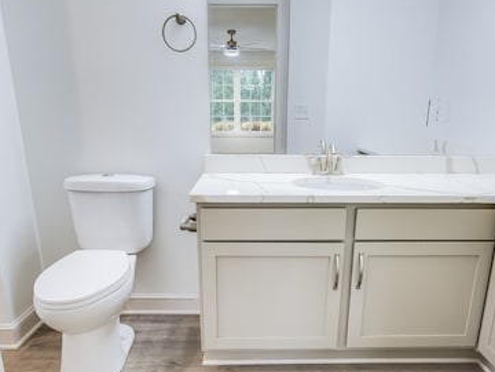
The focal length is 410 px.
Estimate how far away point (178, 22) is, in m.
1.893
